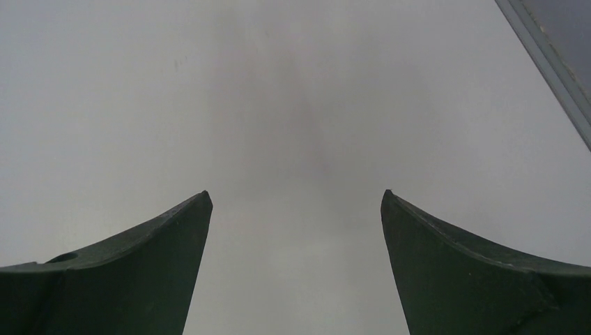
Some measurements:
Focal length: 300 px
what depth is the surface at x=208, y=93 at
28.2 cm

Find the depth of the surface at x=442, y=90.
26.2 cm

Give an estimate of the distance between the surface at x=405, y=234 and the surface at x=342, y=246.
11.8 cm

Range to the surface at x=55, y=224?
25.5 cm

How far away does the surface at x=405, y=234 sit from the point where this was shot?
11.7 cm

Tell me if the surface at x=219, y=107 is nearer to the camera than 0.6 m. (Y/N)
Y

